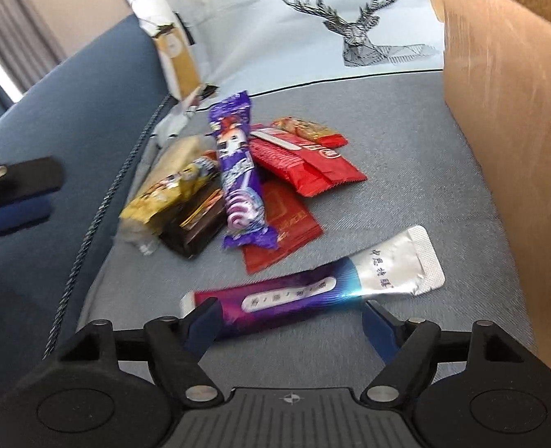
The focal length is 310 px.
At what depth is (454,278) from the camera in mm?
153

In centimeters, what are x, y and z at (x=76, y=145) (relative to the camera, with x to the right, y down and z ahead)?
(-18.8, -7.4, 23.8)

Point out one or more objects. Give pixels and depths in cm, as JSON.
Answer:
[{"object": "yellow pack", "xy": [172, 187], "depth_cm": 22.9}, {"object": "open cardboard box", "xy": [534, 121], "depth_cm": 10.0}, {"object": "purple lollipop pack", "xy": [236, 170], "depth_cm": 20.7}, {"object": "purple-and-silver pouch", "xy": [316, 286], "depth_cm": 16.6}, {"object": "dark bar", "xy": [195, 224], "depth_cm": 22.1}, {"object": "blue sofa armrest", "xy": [70, 121], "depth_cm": 23.3}]

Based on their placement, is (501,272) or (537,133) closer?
(537,133)

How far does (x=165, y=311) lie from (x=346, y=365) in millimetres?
130

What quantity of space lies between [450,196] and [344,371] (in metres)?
0.135

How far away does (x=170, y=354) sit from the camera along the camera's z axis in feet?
0.239

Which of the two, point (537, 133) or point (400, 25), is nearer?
point (537, 133)

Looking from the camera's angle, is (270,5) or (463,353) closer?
(463,353)

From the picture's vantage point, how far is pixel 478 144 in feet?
0.609

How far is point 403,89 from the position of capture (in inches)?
10.84

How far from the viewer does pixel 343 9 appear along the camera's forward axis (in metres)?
0.354

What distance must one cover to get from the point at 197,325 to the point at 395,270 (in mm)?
112

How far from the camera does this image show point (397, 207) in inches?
7.75

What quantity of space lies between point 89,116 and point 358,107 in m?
0.270

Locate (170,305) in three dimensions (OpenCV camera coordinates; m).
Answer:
(-0.076, 0.058, 0.207)

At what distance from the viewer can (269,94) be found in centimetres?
34.6

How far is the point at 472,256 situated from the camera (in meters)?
0.157
